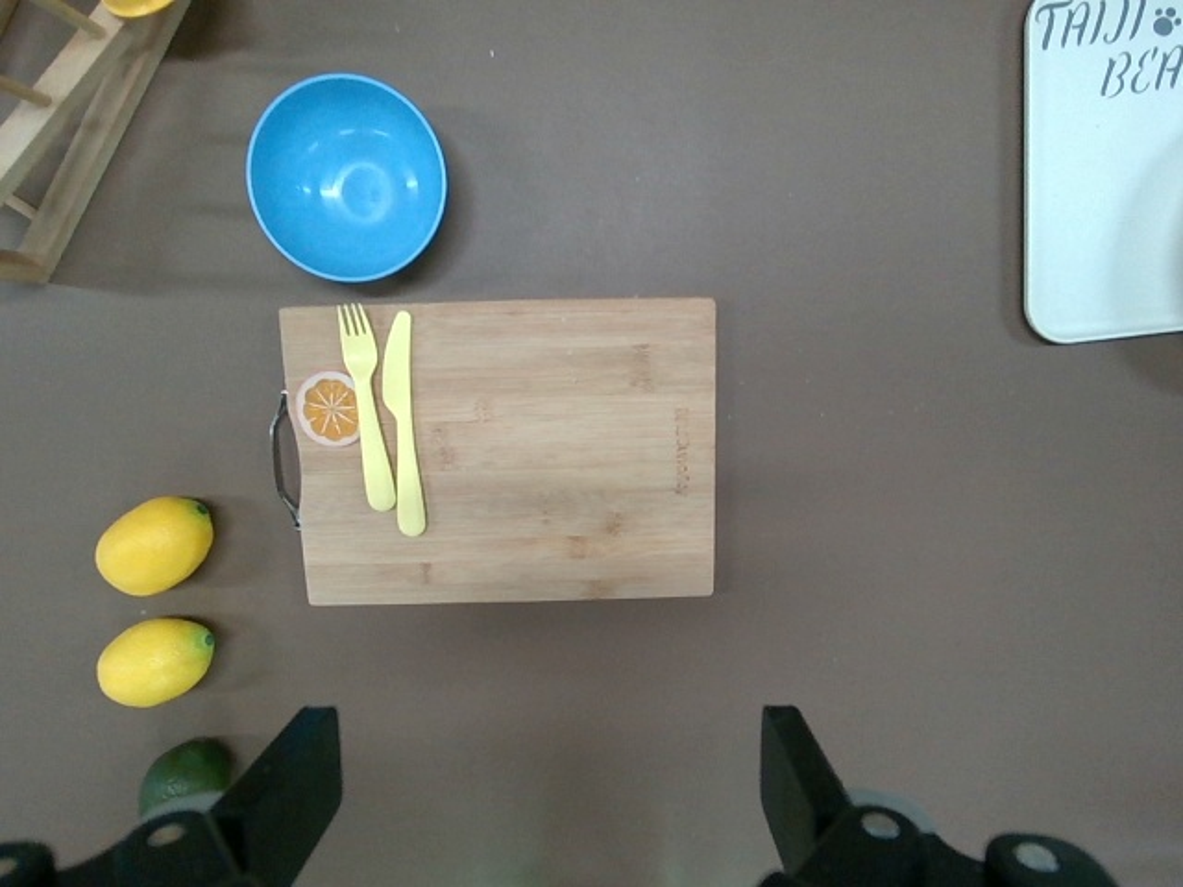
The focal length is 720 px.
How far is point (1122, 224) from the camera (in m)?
0.546
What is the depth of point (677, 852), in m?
0.637
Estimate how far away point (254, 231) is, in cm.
53.5
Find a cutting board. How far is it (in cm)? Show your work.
Pixel: (536, 464)
Opposite edges: (298, 455), (714, 447)
Span in the image = sqrt((714 - 298)**2 + (455 - 447)**2) = 416 px
Actual span ~ 32.2 cm
Distance from the camera = focal length * actual span / span in the image = 720 * 32.2 / 416 = 55.7 cm
